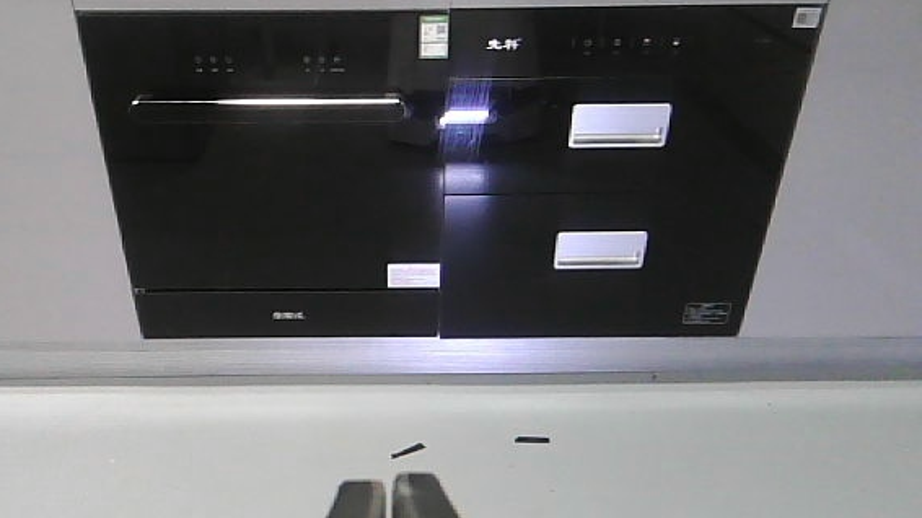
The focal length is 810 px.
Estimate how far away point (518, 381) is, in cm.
161.7
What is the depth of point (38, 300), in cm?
150.9
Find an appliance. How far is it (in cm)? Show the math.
Location: (561, 170)
Edges: (111, 176), (781, 169)
Span in pixels = sqrt((781 - 111)**2 + (176 - 169)**2) = 670 px
True span ~ 112.8 cm
Depth = focal length * true span / span in pixels = 810 * 112.8 / 670 = 136.4 cm
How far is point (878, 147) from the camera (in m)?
1.35
